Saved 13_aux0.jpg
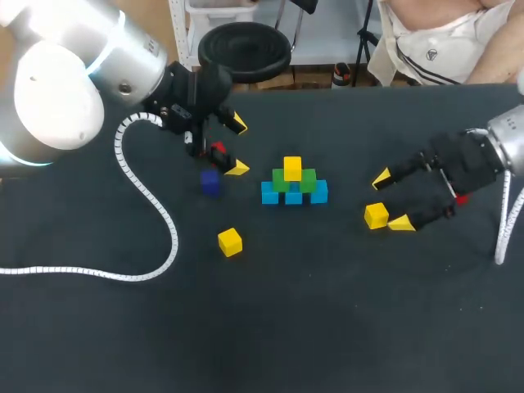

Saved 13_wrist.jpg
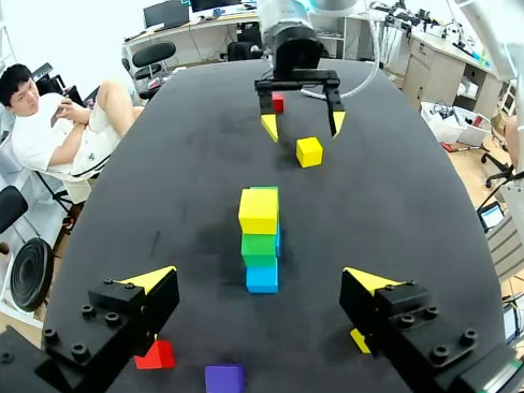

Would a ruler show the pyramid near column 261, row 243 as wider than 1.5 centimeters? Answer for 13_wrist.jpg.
yes

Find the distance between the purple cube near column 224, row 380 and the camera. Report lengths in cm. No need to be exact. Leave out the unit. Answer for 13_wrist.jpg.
14

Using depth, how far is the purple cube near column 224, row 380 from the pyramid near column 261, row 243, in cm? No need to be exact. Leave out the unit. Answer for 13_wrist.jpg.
14

